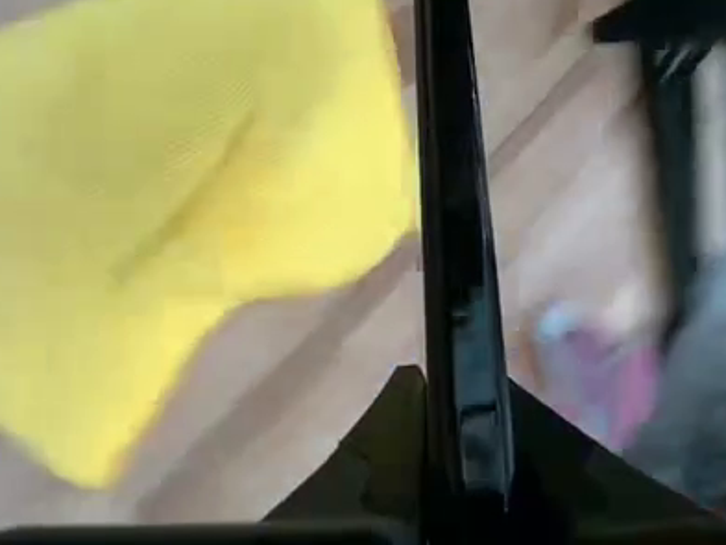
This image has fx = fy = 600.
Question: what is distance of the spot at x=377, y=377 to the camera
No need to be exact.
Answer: 0.33 m

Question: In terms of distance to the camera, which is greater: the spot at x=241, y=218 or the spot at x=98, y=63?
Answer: The spot at x=241, y=218

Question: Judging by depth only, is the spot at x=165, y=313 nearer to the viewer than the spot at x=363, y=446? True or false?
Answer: False

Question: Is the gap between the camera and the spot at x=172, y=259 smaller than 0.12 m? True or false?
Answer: False

